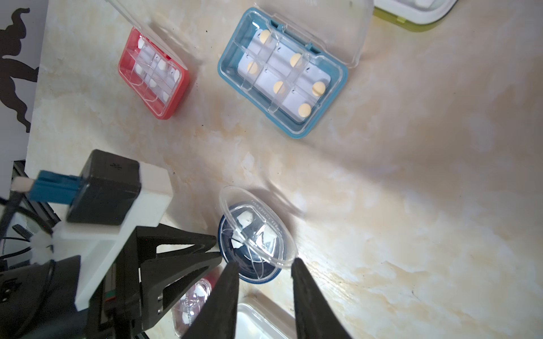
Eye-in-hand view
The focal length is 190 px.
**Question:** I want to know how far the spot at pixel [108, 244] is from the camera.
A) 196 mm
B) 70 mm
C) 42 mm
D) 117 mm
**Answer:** D) 117 mm

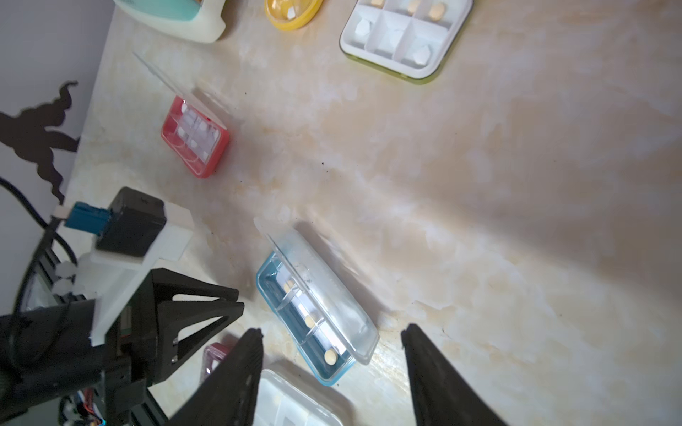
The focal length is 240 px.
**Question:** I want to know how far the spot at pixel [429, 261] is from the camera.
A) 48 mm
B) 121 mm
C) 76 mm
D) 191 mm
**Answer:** D) 191 mm

